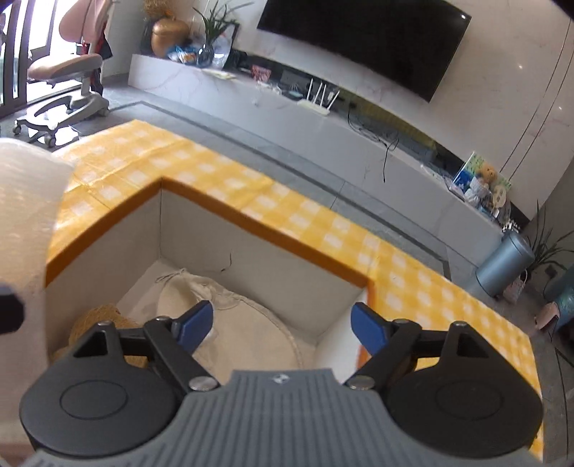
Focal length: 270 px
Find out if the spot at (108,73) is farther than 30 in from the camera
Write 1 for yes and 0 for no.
1
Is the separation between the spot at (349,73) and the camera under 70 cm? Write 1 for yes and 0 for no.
0
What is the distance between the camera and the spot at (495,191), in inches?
Seen from the camera, the spot at (495,191) lies at a depth of 50.8 in.
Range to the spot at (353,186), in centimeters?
The spot at (353,186) is at a depth of 152.9 cm.
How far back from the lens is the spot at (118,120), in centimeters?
Along the camera's viewing axis, the spot at (118,120) is 125.3 cm out.
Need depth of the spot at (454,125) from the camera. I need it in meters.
Relative to the camera, the spot at (454,125) sits at a depth of 1.280 m.
